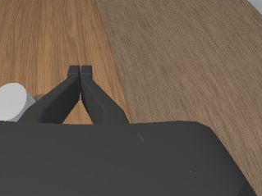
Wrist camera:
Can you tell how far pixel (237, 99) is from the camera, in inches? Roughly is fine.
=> 52 inches
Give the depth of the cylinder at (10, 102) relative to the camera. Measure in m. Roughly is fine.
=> 0.25 metres
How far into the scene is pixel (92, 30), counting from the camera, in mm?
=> 409 millimetres
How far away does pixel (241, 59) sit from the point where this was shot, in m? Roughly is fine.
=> 1.48 metres
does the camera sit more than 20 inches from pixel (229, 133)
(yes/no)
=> yes
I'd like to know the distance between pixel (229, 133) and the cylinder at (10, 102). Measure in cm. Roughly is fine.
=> 125 centimetres
